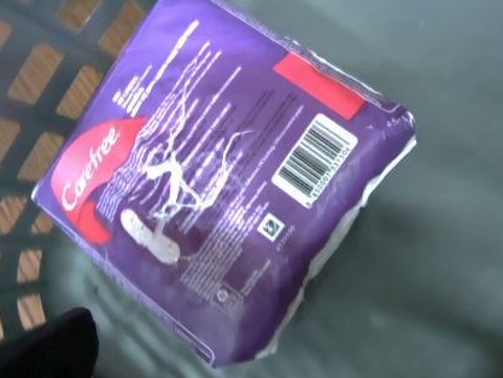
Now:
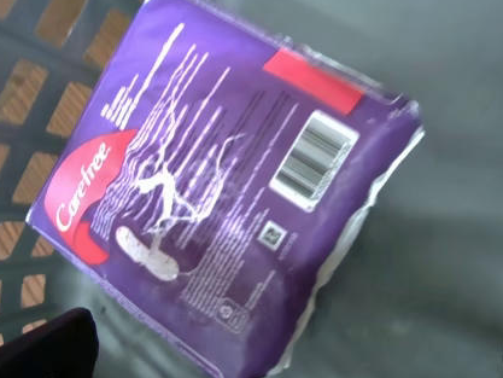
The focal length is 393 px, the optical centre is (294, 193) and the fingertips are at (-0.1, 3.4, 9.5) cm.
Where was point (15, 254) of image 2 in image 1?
[15, 229]
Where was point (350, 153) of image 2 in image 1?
[348, 156]
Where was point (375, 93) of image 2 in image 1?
[375, 102]
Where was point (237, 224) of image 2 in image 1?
[238, 214]
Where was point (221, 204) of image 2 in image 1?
[224, 195]
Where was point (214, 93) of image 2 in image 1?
[224, 89]
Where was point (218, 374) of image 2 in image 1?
[210, 354]
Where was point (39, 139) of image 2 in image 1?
[48, 119]
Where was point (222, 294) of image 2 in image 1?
[220, 279]
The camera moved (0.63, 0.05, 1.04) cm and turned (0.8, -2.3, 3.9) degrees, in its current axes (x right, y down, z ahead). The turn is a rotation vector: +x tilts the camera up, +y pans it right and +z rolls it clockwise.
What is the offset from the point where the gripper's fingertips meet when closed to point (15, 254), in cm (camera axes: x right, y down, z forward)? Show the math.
Same point in image 1: (15, 229)
Lens distortion: small
With the camera's turn undone = (15, 229) rotated by (-0.8, 2.3, -3.9) degrees = (41, 251)
Shift in x = 41 − 15 = 26 px
Pixels from centre = 41 − 294 = -253 px
Depth = (focal length × move right − pixels from centre × move ahead) / shift = (393 × 0.63 − (-253) × 1.04) / 26 = (247.59 − (-263.12)) / 26 = 510.71 / 26 = 19.6 cm
Right of the camera ≈ -14.1 cm
Down from the camera ≈ 3.1 cm
Offset = (right, down, depth) − fingertips = (-14.1, 3.1, 19.6) − (-0.1, 3.4, 9.5) = (-14.0, -0.3, 10.1) cm
Between the fingers? no
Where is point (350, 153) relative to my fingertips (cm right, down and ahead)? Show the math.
Same point in image 1: (348, 156)
Lens distortion: small
With the camera's turn undone = (348, 156) rotated by (-0.8, 2.3, -3.9) degrees = (362, 157)
Shift in x = 362 − 350 = 12 px
Pixels from centre = 362 − 294 = 68 px
Depth = (focal length × move right − pixels from centre × move ahead) / shift = (393 × 0.63 − 68 × 1.04) / 12 = (247.59 − 70.72) / 12 = 176.87 / 12 = 14.7 cm
Right of the camera = (x − centre x) × depth / focal length = (350 − 294) × 14.7 / 393 = 2.1 cm
Down from the camera = (y − centre y) × depth / focal length = (153 − 193) × 14.7 / 393 = -1.5 cm
Offset = (right, down, depth) − fingertips = (2.1, -1.5, 14.7) − (-0.1, 3.4, 9.5) = (2.2, -4.9, 5.2) cm
Between the fingers? no
